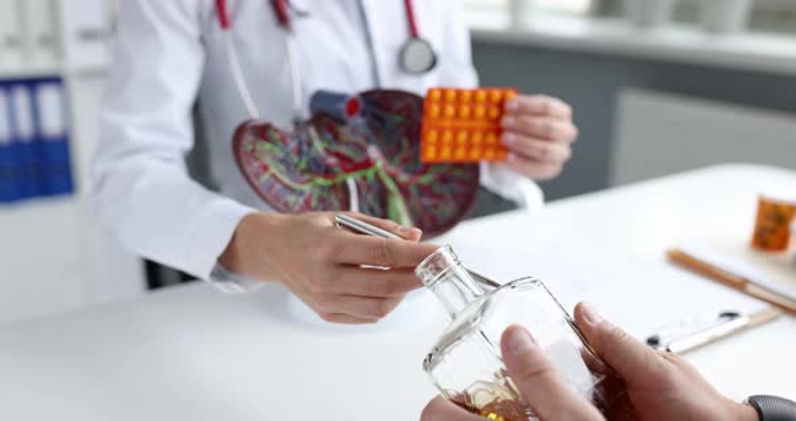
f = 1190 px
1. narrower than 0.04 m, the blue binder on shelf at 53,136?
No.
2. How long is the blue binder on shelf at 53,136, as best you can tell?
Approx. 0.31 m.
